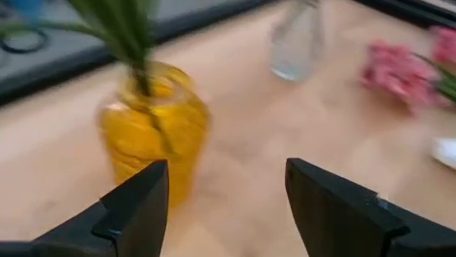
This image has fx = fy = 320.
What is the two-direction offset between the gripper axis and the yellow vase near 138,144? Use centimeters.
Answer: 4.4 centimeters to the left, 2.1 centimeters down
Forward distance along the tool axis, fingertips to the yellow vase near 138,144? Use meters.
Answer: around 0.073 meters
